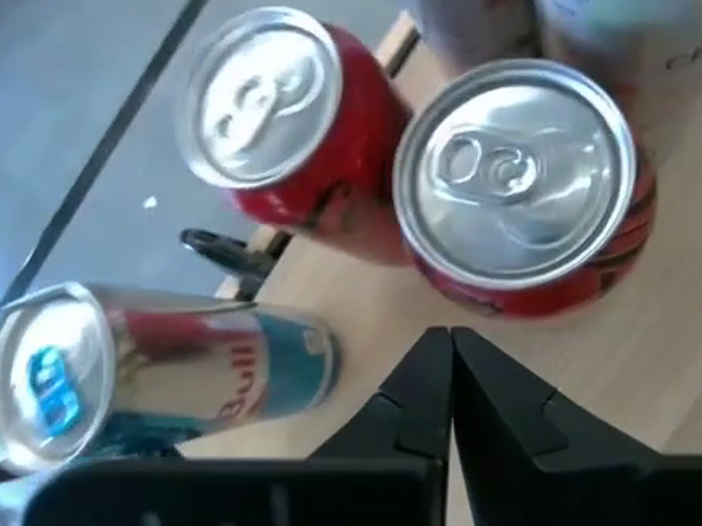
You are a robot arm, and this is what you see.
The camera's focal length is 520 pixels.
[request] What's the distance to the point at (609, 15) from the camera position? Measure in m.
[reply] Looks like 0.115 m.
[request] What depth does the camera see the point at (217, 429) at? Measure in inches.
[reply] Close to 7.3 in.
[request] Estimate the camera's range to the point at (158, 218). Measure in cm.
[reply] Estimated at 156.5 cm.
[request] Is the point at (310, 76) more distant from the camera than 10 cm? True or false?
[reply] true
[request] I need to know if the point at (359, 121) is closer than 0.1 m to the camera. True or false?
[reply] false
